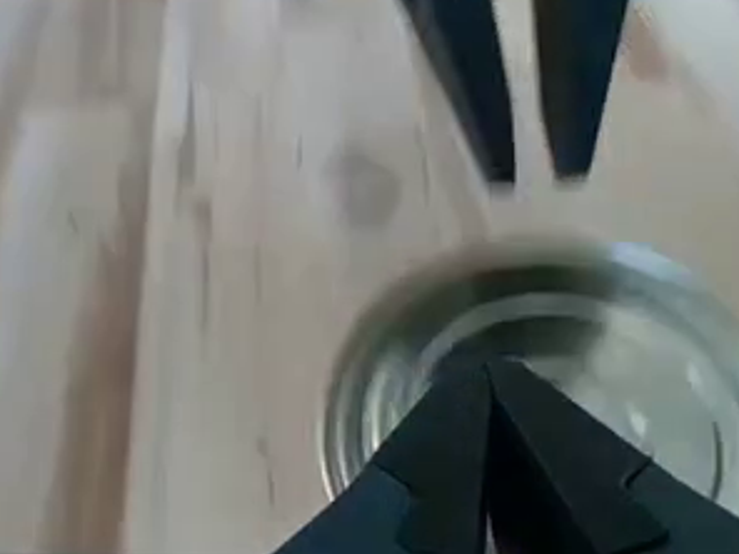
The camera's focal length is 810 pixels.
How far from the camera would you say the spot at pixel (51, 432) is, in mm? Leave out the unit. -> 196
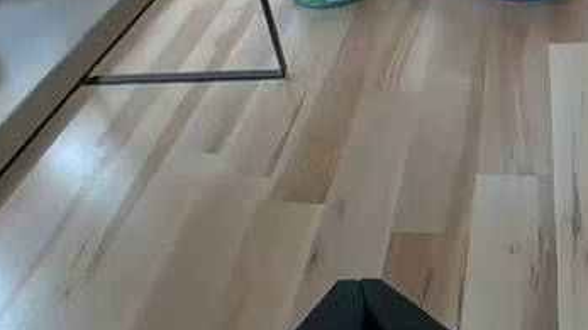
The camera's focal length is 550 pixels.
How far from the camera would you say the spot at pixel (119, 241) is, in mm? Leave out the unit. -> 357
